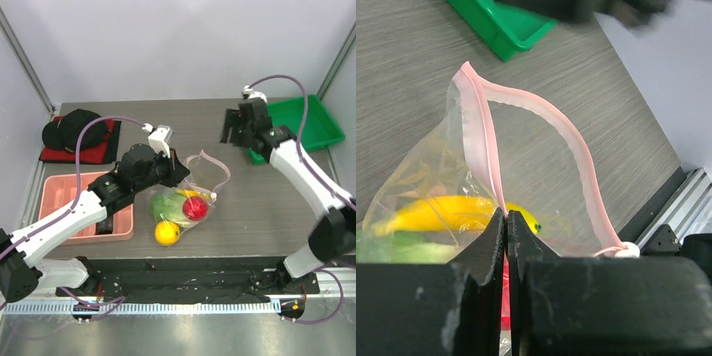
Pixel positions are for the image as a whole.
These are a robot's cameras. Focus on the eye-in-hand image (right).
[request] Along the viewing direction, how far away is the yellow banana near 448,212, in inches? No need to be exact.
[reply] 12 in
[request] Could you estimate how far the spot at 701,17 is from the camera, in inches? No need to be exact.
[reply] 22 in
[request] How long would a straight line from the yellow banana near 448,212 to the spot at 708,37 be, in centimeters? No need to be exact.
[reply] 58 cm
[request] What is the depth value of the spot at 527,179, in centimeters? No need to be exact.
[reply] 45 cm
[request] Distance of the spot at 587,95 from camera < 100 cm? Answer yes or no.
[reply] yes
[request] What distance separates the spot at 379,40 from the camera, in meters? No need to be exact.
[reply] 0.38 m
